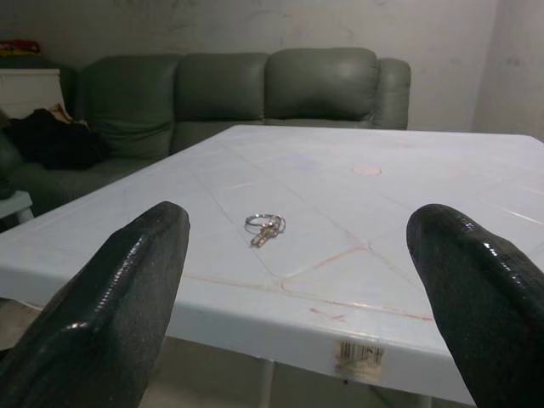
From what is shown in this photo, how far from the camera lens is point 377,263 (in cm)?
30.9

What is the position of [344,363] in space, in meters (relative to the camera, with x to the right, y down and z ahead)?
(0.047, 0.107, 0.225)

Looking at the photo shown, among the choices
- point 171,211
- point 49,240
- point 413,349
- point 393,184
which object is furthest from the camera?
point 393,184

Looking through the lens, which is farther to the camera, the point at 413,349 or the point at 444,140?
the point at 444,140

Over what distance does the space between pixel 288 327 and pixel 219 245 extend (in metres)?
0.132

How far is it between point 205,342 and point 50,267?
16.0cm

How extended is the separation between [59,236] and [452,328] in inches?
15.37

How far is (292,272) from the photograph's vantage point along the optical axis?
297 mm

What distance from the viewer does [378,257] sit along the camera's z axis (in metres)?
0.317

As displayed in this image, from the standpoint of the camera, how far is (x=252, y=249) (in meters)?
0.335

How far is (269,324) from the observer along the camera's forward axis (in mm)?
239

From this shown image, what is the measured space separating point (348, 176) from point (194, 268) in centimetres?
32.1

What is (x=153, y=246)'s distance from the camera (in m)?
0.073

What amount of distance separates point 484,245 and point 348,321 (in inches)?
7.29

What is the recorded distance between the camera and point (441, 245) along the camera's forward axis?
84mm

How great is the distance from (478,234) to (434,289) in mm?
20

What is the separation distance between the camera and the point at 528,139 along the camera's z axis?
0.827 metres

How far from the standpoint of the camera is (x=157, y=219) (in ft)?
0.274

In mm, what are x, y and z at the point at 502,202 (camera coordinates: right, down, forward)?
(297, 3, 440)

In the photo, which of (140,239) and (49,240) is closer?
(140,239)

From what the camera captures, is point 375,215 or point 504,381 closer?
point 504,381

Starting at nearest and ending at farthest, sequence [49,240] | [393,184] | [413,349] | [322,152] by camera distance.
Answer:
[413,349] → [49,240] → [393,184] → [322,152]

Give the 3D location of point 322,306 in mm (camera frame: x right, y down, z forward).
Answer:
(37, 79, 256)
